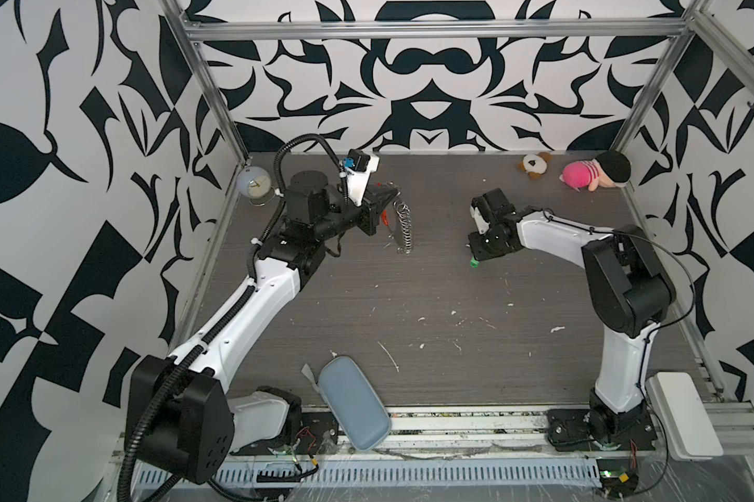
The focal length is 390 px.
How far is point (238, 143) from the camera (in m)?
1.233
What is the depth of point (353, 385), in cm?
78.6
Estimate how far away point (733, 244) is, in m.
0.830
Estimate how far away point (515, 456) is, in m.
0.732
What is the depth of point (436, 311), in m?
0.918
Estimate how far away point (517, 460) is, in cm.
72.9
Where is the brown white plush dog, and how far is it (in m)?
(534, 166), 1.183 m
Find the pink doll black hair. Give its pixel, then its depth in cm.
(610, 168), 112.0 cm
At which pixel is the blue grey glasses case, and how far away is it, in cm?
(347, 387), 78.1 cm
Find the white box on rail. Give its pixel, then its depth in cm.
(689, 433), 70.6 cm
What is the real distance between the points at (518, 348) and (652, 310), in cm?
38.5
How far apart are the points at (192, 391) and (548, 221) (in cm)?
55.9
